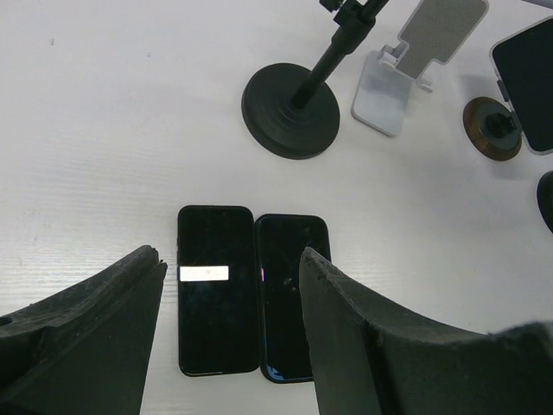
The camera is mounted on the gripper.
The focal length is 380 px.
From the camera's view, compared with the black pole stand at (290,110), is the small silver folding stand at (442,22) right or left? right
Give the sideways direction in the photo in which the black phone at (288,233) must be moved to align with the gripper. left
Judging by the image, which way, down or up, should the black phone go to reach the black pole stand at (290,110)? up
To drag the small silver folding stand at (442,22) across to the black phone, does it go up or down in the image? down
